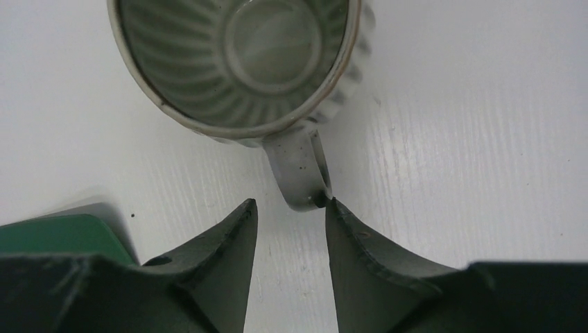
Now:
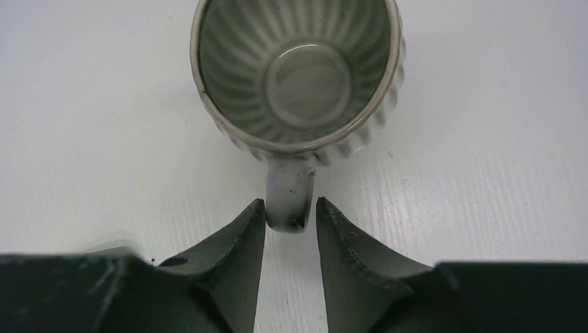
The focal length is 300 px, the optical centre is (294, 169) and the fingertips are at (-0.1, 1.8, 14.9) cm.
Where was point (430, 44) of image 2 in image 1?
out of view
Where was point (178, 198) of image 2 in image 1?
[152, 151]
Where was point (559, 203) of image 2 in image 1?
[557, 153]
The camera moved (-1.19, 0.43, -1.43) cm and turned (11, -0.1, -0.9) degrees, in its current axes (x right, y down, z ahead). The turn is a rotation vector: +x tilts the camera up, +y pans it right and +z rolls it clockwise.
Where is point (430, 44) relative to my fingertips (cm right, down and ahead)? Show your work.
In image 1: out of view, so can't triangulate
Depth: about 18.2 cm
Right of the camera = (x - centre x) * depth / focal length = (430 - 294) * 18.2 / 300 = 8.3 cm
Down from the camera = (y - centre y) * depth / focal length = (44 - 169) * 18.2 / 300 = -7.6 cm
Offset = (right, down, depth) - fingertips = (8.3, -7.6, 18.2) - (-0.1, 1.8, 14.9) = (8.4, -9.4, 3.3) cm
Would the fingertips close on that exact spot? no
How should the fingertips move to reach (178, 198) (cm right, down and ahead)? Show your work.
In image 1: (152, 151)
Lens distortion: small
Without the rotation = (152, 151) rotated by (-11, 0.1, 0.9) degrees = (152, 207)
Parallax in x = 152 - 178 = -26 px
Pixels from centre = 152 - 294 = -142 px
Depth = (focal length * move right - pixels from centre * move ahead) / parallax = (300 * (-1.19) - (-142) * (-1.43)) / (-26) = (-357 - 203.06) / (-26) = -560.06 / (-26) = 21.5 cm
Right of the camera = (x - centre x) * depth / focal length = (178 - 294) * 21.5 / 300 = -8.3 cm
Down from the camera = (y - centre y) * depth / focal length = (198 - 169) * 21.5 / 300 = 2.1 cm
Offset = (right, down, depth) - fingertips = (-8.3, 2.1, 21.5) - (-0.1, 1.8, 14.9) = (-8.2, 0.3, 6.6) cm
Would the fingertips close on that exact spot? no
